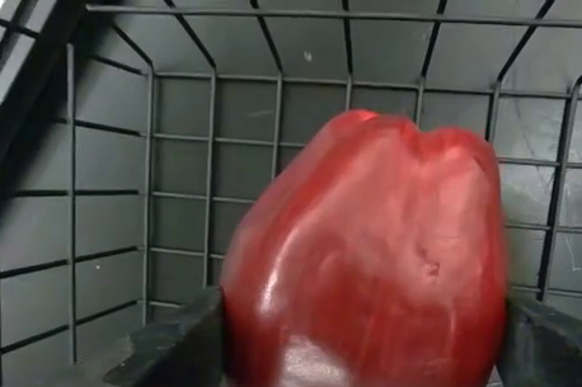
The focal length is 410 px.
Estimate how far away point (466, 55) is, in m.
0.160
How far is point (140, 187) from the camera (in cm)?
18.6
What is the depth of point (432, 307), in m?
0.084
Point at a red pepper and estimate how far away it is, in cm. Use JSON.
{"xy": [362, 281], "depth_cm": 8.4}
